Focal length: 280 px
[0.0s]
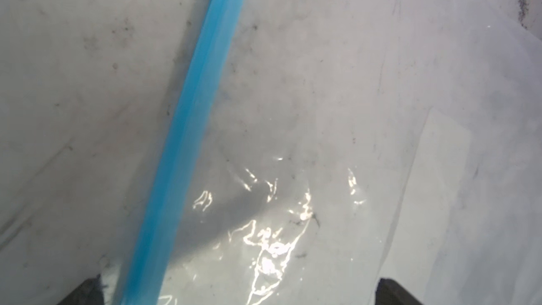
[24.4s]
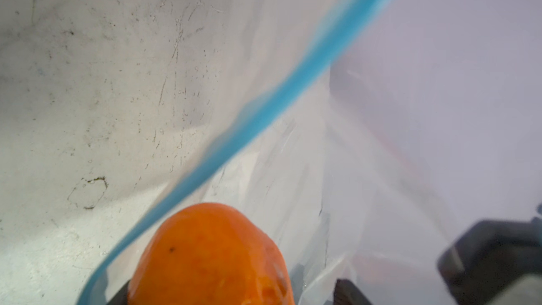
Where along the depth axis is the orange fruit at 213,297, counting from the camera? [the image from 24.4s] The camera is separated from the orange fruit at 213,297 by 77 millimetres.
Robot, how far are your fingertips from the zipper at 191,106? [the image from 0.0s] Measured at the fingertips, my distance to the zipper at 191,106 is 64 millimetres.
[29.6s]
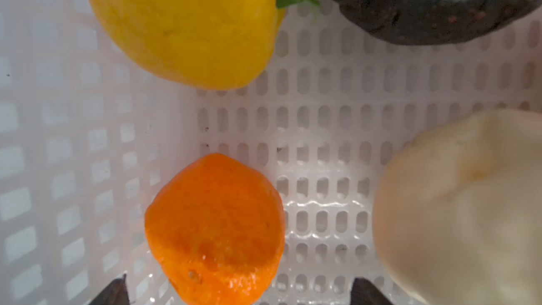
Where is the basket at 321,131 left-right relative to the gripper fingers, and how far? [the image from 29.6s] The TCP must translate sideways to align with the basket at 321,131, by 39 millimetres right.
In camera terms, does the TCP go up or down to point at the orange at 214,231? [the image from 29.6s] Going by the hand-eye camera, the hand must shift toward the orange at 214,231 up.
